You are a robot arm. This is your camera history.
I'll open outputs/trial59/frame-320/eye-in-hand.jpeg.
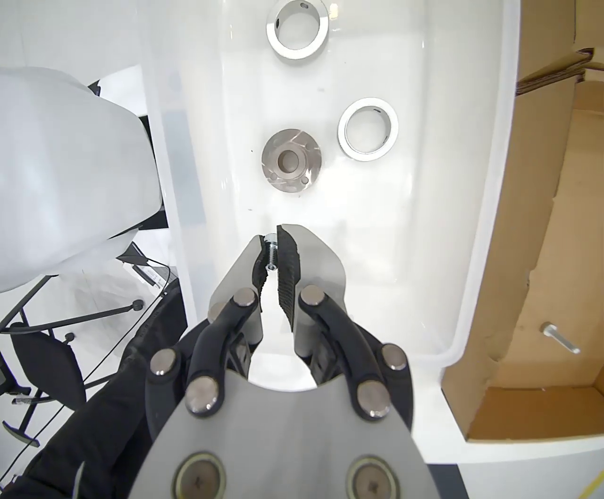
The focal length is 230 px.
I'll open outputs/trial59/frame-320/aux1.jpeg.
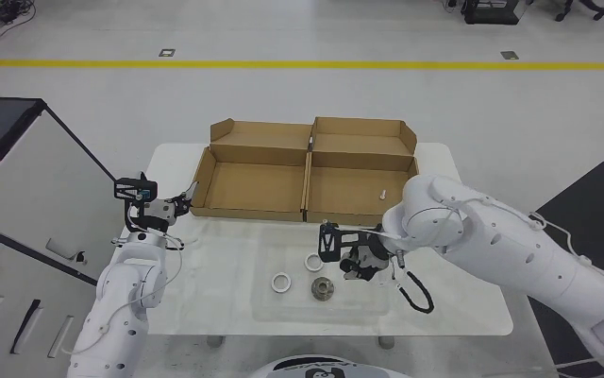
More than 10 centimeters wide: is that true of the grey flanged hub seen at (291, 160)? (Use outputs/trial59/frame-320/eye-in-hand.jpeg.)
no
